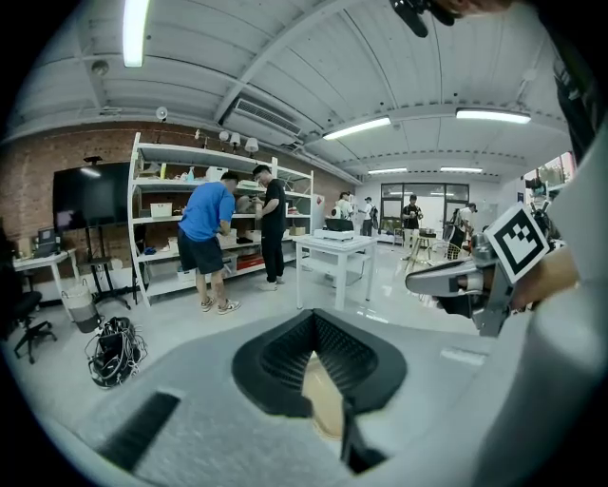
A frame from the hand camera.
Q: What depth does the camera see pixel <235, 299> at (m)? Reply in plain English.
A: About 1.59 metres.
Q: What depth does the camera see pixel <257, 192> at (m)? Reply in plain English.
A: About 2.37 metres.
Q: What depth does the camera see pixel <352, 312> at (m)? Reply in plain English.
A: About 1.43 metres.
Q: What depth does the camera see pixel <275, 135> at (m)? Reply in plain English.
A: About 2.39 metres.
Q: What depth does the camera see pixel <390, 273> at (m)? Reply in plain English.
A: About 2.48 metres.
Q: What depth does the camera see pixel <330, 234> at (m)? Reply in plain English.
A: About 1.33 metres.
